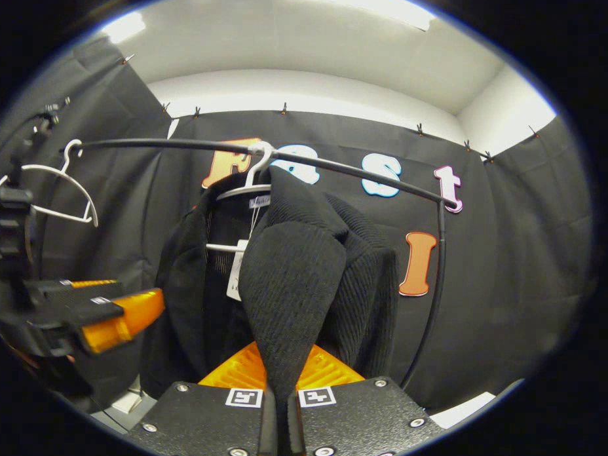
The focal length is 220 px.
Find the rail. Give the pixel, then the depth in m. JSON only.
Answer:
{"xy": [352, 170], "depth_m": 0.366}

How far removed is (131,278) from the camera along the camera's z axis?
28.72 inches

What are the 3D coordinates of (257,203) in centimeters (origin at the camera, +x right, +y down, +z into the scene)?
(-6.8, -4.2, 30.5)

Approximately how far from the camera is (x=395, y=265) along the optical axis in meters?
0.189

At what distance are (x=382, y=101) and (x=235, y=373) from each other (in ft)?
7.527

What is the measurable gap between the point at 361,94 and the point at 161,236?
2.132m

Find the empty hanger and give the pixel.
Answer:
(44,190)

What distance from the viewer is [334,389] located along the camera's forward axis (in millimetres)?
62

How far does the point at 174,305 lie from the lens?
9.71 inches

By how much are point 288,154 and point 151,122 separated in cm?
117.3

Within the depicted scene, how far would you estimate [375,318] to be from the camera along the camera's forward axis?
0.579ft

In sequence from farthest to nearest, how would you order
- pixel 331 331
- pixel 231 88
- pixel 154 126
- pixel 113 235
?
1. pixel 231 88
2. pixel 154 126
3. pixel 113 235
4. pixel 331 331

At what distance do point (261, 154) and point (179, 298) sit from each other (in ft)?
0.958

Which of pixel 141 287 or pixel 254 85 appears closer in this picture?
pixel 141 287

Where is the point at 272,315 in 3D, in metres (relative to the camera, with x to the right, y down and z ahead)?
(-0.016, 0.056, 0.108)

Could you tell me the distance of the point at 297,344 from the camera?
0.311ft

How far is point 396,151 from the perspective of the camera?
977 millimetres

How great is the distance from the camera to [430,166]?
952 mm

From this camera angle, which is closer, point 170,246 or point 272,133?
point 170,246
